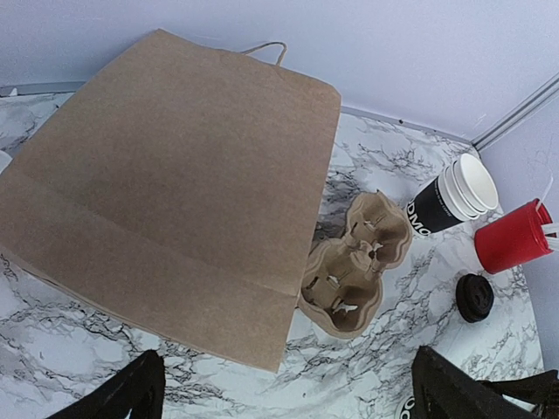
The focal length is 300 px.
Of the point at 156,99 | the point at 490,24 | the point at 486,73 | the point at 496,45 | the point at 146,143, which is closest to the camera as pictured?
the point at 146,143

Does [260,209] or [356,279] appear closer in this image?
[260,209]

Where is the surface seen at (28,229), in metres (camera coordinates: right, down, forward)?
(-0.183, 0.010, 0.155)

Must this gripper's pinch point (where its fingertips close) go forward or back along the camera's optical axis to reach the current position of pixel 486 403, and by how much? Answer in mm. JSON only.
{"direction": "back", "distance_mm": 41}

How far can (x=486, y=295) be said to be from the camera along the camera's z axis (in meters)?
0.43

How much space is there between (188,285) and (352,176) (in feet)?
1.10

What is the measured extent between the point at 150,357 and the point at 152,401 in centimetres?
1.6

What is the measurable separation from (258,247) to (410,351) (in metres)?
0.30

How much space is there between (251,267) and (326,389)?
20.2cm

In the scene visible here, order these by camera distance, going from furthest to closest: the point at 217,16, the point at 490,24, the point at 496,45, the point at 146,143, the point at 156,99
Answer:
the point at 496,45, the point at 490,24, the point at 217,16, the point at 156,99, the point at 146,143

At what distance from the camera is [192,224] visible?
0.21 m

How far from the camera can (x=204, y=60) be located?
0.29 m

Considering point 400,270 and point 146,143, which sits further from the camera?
point 400,270

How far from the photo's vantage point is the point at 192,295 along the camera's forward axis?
18.7 centimetres

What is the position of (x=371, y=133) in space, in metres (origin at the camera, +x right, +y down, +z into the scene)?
(0.163, -0.153, 0.524)

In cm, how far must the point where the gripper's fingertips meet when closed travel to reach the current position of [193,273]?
12.0

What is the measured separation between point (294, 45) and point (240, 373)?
44.2 centimetres

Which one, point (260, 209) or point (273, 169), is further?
point (273, 169)

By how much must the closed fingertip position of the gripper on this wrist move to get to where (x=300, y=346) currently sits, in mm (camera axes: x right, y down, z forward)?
(17, 96, 222)

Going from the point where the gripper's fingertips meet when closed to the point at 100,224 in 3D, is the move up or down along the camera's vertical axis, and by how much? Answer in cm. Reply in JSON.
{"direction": "up", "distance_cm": 4.6}

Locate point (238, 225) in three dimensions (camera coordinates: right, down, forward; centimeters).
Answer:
(-3.5, 0.8, 22.2)

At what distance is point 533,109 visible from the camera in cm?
57.4

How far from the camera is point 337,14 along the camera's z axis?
1.153ft

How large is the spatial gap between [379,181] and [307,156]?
244 millimetres

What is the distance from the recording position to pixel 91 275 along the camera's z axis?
0.16 meters

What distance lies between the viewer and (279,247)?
0.738 ft

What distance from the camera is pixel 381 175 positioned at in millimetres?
483
